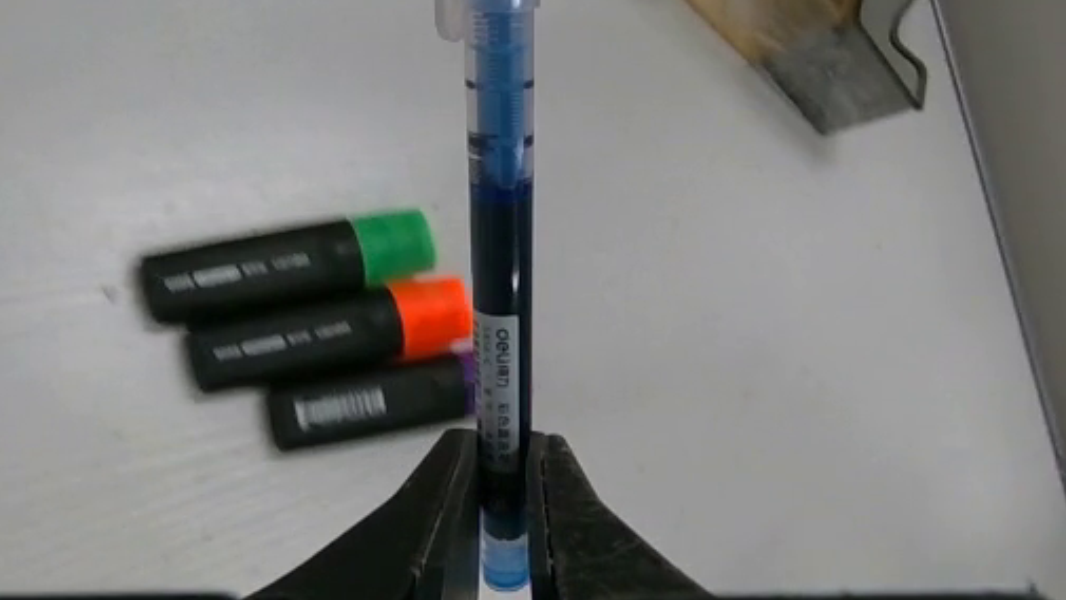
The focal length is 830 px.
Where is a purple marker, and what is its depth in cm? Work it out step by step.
Position in the image: (378, 400)
Edges: (367, 372), (379, 434)
Apparent span = sqrt((379 - 367)^2 + (434 - 372)^2) = 63 px
Real span: about 2.3 cm
Depth = focal length * real span / apparent span = 830 * 2.3 / 63 = 30.3 cm
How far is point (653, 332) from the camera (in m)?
0.41
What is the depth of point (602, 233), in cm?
39.8
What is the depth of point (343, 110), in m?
0.32
